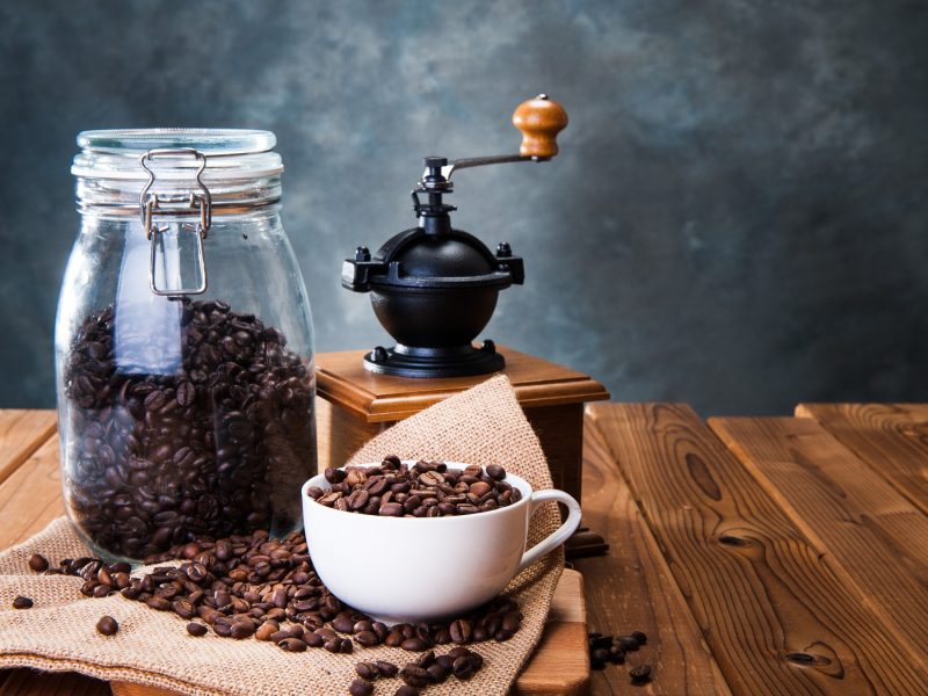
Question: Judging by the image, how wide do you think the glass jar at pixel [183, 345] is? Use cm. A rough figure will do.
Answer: 13 cm

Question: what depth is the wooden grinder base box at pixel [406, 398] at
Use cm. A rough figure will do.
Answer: 101 cm

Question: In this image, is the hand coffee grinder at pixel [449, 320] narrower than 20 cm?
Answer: yes

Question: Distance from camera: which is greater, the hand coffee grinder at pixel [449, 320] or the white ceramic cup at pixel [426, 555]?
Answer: the hand coffee grinder

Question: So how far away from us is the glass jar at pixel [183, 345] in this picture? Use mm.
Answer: 952 mm

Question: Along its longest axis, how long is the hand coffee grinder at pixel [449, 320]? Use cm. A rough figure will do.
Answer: 23 cm

